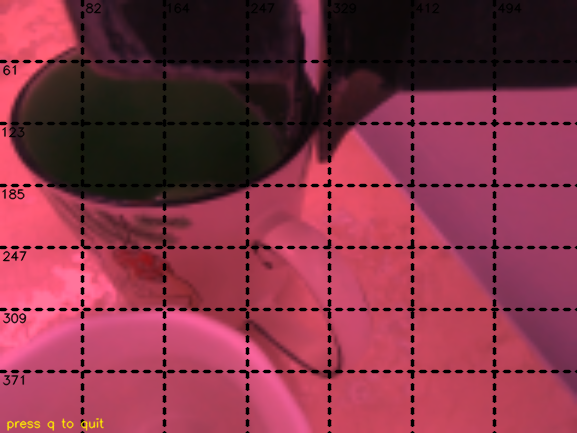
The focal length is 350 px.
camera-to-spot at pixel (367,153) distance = 28.6 cm
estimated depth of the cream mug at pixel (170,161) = 17.9 cm
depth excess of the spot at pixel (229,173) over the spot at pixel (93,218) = 8.6 cm
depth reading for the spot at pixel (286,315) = 16.5 cm
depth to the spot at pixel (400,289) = 22.5 cm
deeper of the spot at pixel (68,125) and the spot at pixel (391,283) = the spot at pixel (391,283)
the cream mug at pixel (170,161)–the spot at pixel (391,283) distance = 15.4 cm
